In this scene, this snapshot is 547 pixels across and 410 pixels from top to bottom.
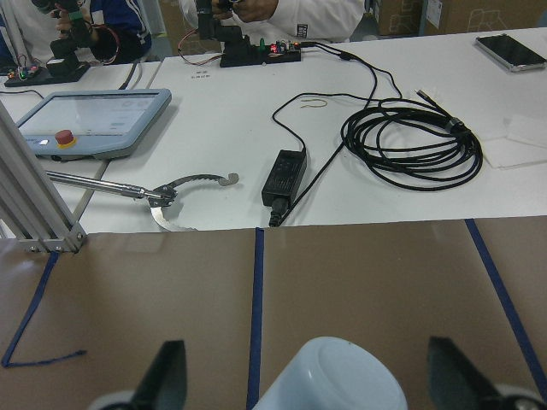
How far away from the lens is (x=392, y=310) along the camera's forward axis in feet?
1.245

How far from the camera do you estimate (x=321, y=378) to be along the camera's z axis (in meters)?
0.184

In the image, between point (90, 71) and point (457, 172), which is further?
point (90, 71)

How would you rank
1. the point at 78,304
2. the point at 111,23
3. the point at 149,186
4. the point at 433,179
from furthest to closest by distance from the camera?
the point at 111,23
the point at 149,186
the point at 433,179
the point at 78,304

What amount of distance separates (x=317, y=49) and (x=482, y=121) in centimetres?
45.0

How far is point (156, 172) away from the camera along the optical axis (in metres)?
0.688

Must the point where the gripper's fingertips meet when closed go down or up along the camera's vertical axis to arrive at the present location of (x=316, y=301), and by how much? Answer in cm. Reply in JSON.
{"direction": "down", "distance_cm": 3.8}

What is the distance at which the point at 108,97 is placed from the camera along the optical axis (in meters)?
0.840

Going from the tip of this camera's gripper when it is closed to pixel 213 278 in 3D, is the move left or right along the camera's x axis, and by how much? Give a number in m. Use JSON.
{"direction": "left", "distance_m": 0.078}

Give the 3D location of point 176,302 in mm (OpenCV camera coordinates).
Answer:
(-102, 101, 409)

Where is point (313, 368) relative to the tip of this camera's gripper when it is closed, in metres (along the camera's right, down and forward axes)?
(0.006, 0.020, 0.028)

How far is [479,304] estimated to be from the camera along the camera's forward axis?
0.375 meters

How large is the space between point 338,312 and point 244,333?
0.303ft

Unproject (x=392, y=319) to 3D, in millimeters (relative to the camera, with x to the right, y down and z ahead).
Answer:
(110, 107, 374)

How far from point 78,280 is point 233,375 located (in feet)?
0.699

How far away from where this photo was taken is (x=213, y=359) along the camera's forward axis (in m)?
0.362

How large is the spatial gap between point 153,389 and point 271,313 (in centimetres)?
28.5

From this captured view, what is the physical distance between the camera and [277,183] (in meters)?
0.595

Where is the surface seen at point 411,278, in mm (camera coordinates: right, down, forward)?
(138, 75, 403)

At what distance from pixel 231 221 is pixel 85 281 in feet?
0.711

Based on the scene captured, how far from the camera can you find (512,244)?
41.9 cm

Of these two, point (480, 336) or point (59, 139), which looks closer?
point (480, 336)

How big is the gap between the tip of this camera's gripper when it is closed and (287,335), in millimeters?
221

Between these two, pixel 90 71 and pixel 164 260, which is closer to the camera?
pixel 164 260

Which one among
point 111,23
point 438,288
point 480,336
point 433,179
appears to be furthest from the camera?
point 111,23

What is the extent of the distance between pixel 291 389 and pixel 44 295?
1.156 ft

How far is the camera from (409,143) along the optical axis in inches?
26.52
